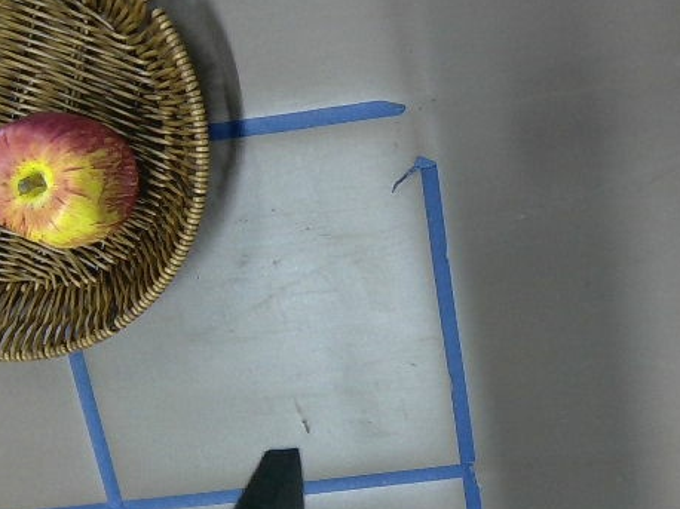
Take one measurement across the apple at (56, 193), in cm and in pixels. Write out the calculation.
True span ≈ 7.0 cm
Endpoints: (56, 113), (56, 247)
Span in the image = 247 - 113 = 134 px
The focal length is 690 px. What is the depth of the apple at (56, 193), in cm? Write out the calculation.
Distance = focal length · true span / span in the image = 690 · 7.0 / 134 = 36.0 cm
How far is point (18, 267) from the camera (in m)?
0.411
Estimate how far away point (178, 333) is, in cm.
42.4
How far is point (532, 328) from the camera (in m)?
0.422
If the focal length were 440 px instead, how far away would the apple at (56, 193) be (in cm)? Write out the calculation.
Distance = focal length · true span / span in the image = 440 · 7.0 / 134 = 23.0 cm
